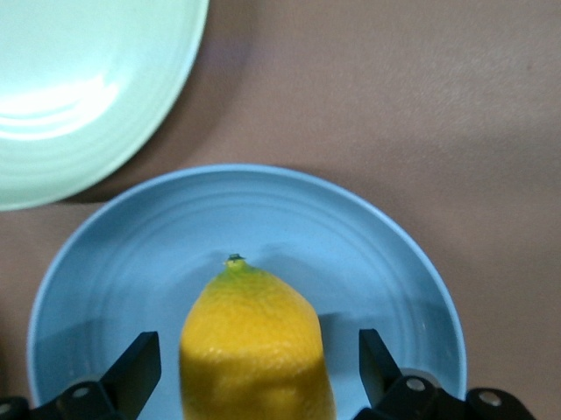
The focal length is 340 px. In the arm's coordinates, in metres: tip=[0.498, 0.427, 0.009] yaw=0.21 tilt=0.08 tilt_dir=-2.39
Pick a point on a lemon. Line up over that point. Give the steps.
Lemon: at (255, 341)
Where the gripper would land: (260, 334)
Offset right in the image ≈ 0.004 m
Offset up in the image ≈ 0.021 m (as if seen from straight overhead; perspective puts the point's pixel below the landing spot)
Image right, in the arm's axes = (cos(yaw), sin(yaw)) = (cos(0.21), sin(0.21)) = (0.978, 0.208)
Image up, in the arm's axes = (-sin(yaw), cos(yaw)) = (-0.208, 0.978)
Move = offset right × image right + offset up × image up = 0.004 × (0.978, 0.208) + 0.021 × (-0.208, 0.978) = (0.000, 0.021) m
New position = tip + move = (0.498, 0.427) + (0.000, 0.021) = (0.498, 0.448) m
Distance to move = √(0.000² + 0.021²) = 0.021 m
Lined up already (within 0.02 m)? 0.021 ≥ 0.02, so no
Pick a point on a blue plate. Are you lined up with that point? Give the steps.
Blue plate: at (351, 254)
Where the gripper would land: (260, 334)
Offset right in the image ≈ 0.042 m
Offset up in the image ≈ 0.040 m
Image right, in the arm's axes = (cos(yaw), sin(yaw)) = (cos(0.21), sin(0.21)) = (0.978, 0.208)
Image up, in the arm's axes = (-sin(yaw), cos(yaw)) = (-0.208, 0.978)
Move = offset right × image right + offset up × image up = 0.042 × (0.978, 0.208) + 0.040 × (-0.208, 0.978) = (0.033, 0.048) m
New position = tip + move = (0.498, 0.427) + (0.033, 0.048) = (0.531, 0.475) m
Distance to move = √(0.033² + 0.048²) = 0.058 m
Lined up (within 0.02 m)? 0.058 ≥ 0.02, so no
